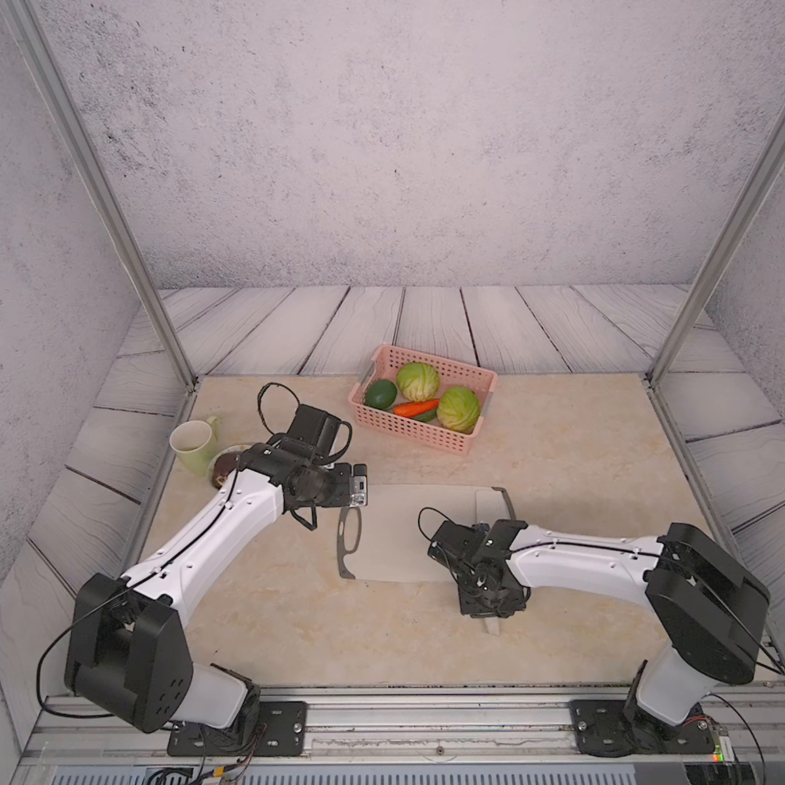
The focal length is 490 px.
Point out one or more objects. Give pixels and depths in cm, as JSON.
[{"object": "white cutting board grey rim", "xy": [406, 517], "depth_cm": 75.0}, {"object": "orange carrot", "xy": [407, 411], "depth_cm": 112.9}, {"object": "green avocado", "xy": [380, 393], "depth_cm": 114.4}, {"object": "aluminium mounting rail", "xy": [404, 736], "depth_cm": 74.2}, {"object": "pink plastic basket", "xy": [388, 360], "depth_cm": 122.1}]
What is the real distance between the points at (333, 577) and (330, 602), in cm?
4.4
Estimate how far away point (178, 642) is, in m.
0.431
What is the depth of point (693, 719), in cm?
74.6
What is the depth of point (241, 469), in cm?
58.0
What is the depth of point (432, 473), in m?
1.055
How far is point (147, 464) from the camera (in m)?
1.090
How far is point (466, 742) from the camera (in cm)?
73.5
